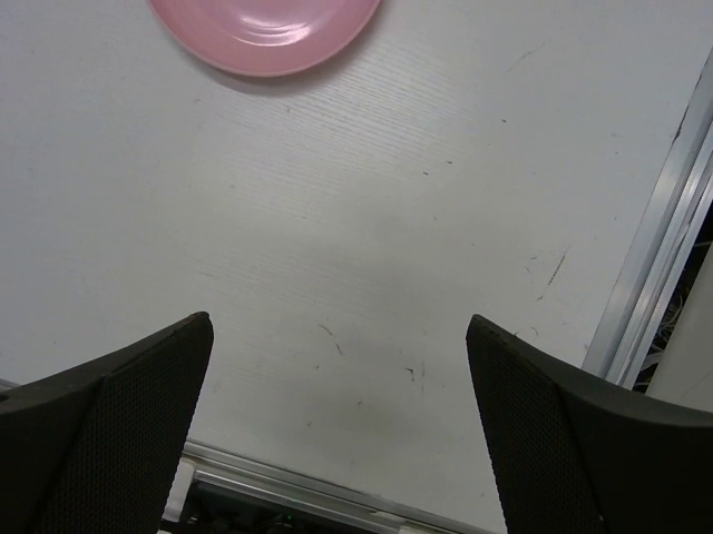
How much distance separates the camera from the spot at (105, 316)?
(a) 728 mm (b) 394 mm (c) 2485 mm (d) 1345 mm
b

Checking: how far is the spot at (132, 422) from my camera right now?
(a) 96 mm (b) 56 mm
a

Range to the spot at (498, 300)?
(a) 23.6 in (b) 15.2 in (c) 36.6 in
b

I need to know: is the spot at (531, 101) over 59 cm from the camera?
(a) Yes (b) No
b

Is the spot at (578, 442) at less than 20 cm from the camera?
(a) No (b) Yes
b

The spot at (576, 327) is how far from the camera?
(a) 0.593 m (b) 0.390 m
b

